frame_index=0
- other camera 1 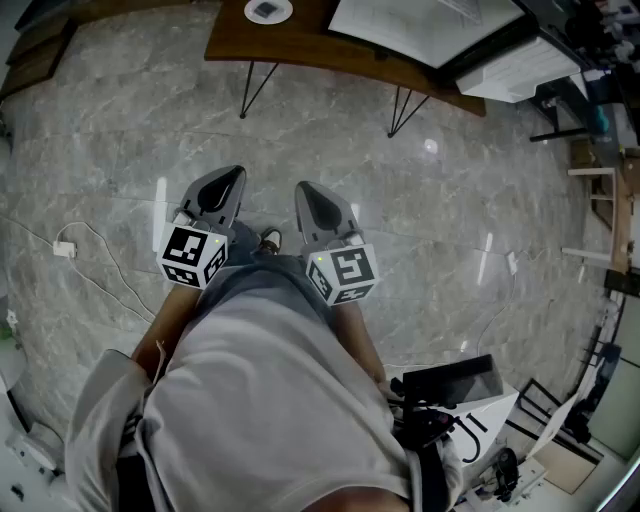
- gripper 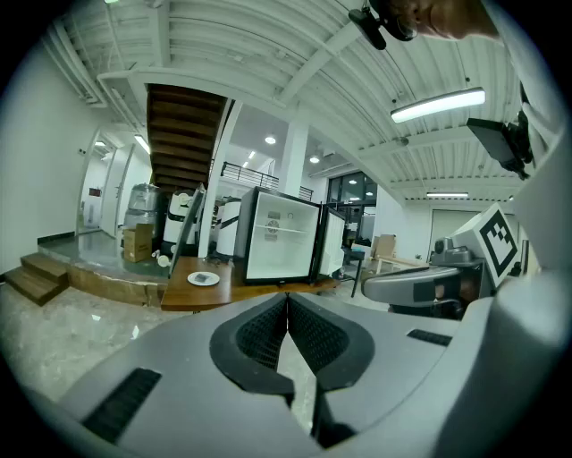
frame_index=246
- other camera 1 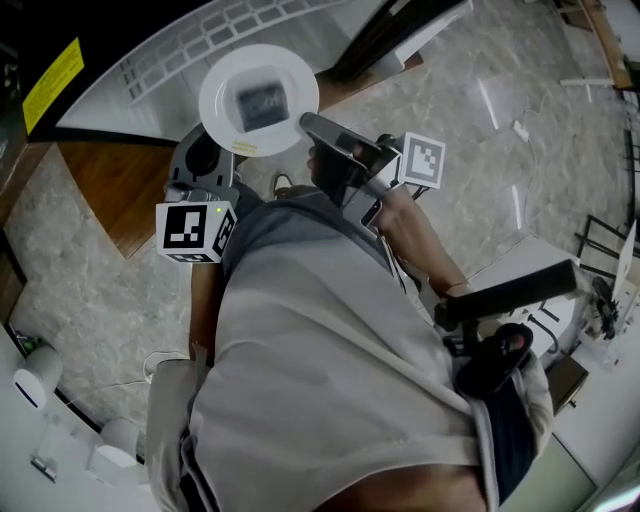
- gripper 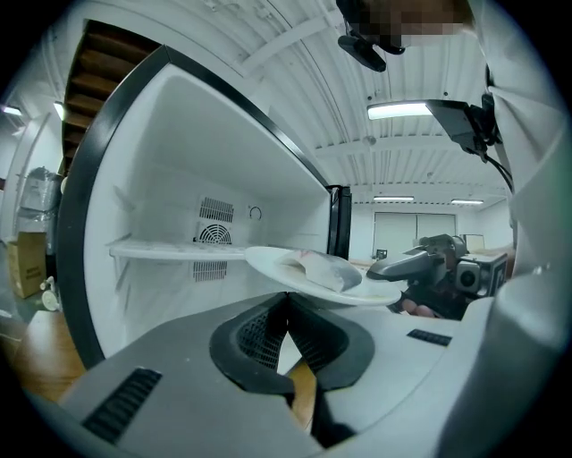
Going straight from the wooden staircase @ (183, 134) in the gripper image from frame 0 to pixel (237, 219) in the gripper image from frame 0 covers 2.32 meters.
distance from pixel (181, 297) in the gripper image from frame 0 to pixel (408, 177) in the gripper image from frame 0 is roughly 5.90 meters
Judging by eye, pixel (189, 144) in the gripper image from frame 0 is 2.22 meters from the camera.
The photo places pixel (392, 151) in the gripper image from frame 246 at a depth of 2.49 meters.
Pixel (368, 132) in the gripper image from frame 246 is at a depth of 2.18 meters.
